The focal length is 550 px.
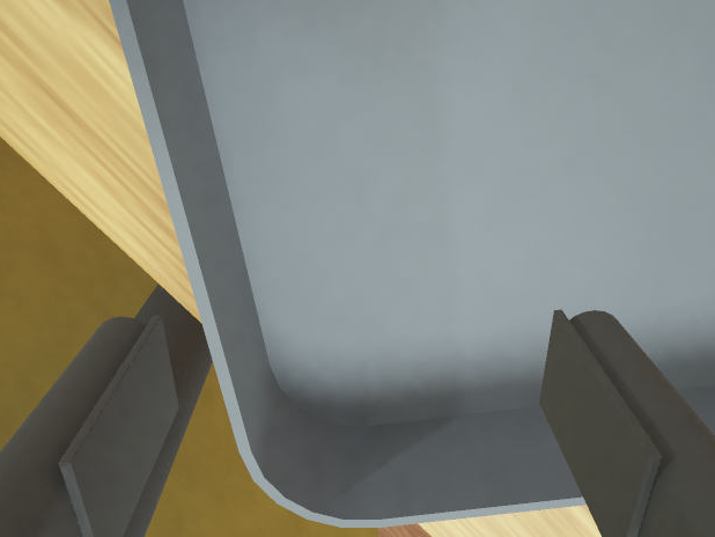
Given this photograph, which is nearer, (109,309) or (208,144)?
(208,144)

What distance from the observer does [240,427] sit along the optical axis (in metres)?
0.189

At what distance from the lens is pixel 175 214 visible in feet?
0.515

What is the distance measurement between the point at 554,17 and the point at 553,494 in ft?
0.562

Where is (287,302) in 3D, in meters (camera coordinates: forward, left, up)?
(0.229, 0.029, -0.014)

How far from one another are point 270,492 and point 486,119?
0.515 feet

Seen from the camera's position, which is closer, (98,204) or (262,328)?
(98,204)

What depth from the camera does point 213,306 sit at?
172mm

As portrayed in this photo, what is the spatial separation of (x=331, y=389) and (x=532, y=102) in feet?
0.475

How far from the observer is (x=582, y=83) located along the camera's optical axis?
0.196 meters

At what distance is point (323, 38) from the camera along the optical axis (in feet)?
0.616

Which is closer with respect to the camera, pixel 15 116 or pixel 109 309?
pixel 15 116

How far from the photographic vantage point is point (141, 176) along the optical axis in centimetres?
20.9

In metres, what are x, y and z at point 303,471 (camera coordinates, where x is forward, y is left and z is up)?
(0.220, 0.022, -0.081)

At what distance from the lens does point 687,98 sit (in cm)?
19.8

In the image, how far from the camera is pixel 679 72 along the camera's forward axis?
195 millimetres

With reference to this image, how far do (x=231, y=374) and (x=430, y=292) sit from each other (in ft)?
0.292

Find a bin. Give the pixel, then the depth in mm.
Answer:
(433, 222), 216 mm
